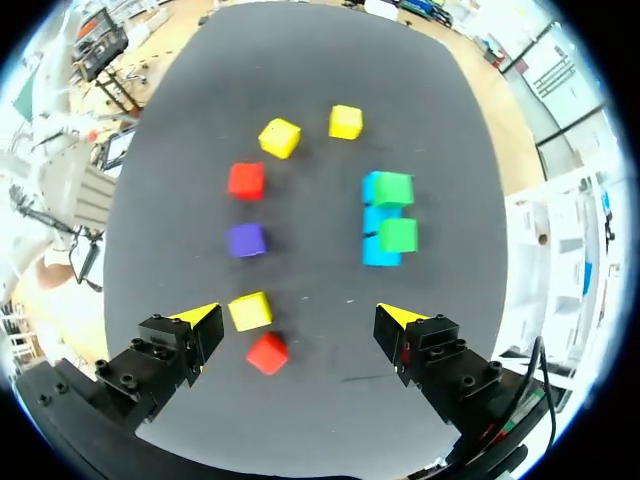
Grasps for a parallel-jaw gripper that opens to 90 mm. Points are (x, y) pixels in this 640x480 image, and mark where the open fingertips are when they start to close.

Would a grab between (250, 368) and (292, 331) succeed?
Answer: Yes

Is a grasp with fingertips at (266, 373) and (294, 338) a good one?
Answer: Yes

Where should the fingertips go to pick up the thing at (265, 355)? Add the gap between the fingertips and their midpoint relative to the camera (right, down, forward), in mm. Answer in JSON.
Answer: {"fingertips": [[249, 333], [287, 363]], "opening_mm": 55, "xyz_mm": [-41, 129, 205]}

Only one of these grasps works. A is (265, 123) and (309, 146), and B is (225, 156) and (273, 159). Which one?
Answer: A

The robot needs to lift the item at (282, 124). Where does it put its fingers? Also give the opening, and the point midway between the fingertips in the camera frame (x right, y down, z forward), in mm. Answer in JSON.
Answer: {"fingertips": [[272, 165], [294, 124]], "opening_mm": 65, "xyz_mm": [-26, -105, 234]}

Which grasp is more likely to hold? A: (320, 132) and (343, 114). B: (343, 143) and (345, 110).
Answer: B

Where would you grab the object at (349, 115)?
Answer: [[322, 122], [363, 129]]

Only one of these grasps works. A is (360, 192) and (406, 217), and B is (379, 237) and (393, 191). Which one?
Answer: A

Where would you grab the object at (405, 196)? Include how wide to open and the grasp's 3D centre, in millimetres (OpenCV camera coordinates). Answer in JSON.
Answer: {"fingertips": [[363, 212], [408, 215]], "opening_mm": 55, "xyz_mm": [86, -20, 212]}

